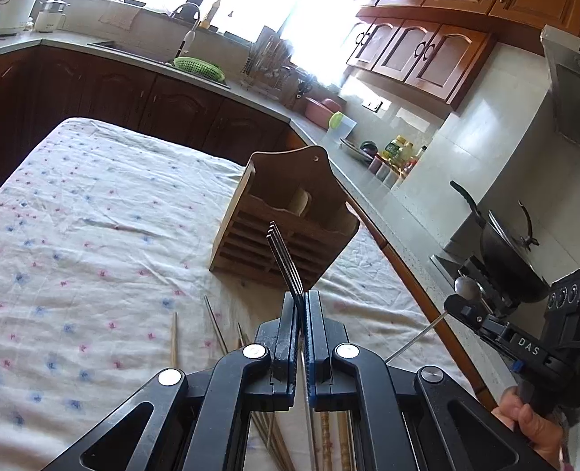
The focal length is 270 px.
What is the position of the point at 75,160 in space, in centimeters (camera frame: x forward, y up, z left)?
(33.0, 11.7, 34.7)

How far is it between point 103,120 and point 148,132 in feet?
0.814

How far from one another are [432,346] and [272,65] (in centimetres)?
160.8

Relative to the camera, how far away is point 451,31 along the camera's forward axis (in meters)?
0.828

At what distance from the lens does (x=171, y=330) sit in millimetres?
240

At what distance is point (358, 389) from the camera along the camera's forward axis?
6.5 cm

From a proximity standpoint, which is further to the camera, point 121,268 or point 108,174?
point 108,174

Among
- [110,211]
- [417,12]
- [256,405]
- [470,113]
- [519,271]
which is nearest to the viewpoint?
[256,405]

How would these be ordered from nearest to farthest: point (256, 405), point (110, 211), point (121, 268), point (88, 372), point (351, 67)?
point (256, 405) → point (88, 372) → point (121, 268) → point (110, 211) → point (351, 67)

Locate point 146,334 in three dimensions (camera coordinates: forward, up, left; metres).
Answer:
(0.221, -0.093, 0.135)

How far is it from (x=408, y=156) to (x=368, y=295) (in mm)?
1052

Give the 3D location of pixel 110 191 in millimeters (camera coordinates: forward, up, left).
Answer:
(333, 61, 260)

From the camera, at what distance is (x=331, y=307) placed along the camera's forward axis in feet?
1.308

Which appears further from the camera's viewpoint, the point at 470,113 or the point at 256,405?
the point at 470,113

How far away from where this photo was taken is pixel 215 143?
1295mm

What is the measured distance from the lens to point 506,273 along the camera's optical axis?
1.834 feet

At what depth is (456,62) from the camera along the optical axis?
82.3cm

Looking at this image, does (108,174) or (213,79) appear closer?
(108,174)

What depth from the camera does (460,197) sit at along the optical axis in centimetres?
82.3

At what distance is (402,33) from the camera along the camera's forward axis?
109.5cm

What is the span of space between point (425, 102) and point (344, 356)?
1.389 meters

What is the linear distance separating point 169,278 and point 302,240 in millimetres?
161

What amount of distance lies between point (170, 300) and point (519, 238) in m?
0.878
